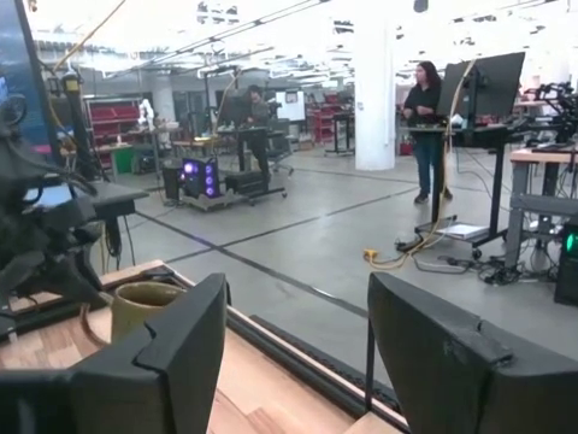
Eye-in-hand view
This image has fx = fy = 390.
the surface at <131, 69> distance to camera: 4.89 metres
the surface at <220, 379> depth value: 0.54 metres
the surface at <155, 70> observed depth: 4.99 metres
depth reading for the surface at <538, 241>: 2.58 metres
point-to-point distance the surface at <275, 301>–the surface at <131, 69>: 4.02 metres
